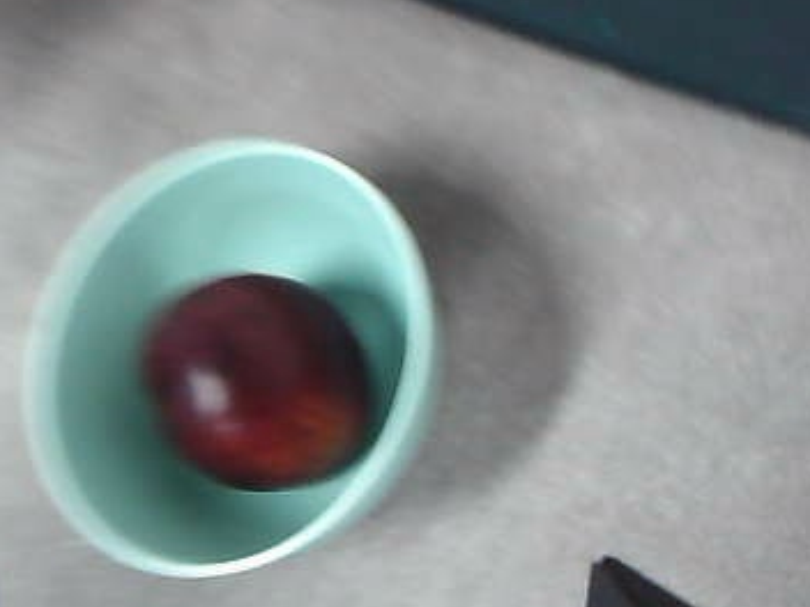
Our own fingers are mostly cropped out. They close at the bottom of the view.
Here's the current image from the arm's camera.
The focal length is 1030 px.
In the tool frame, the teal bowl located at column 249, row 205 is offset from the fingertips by 0.01m left, 0.00m up and 0.19m forward.
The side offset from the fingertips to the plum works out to 0.01m left.
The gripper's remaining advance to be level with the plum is 0.14m.
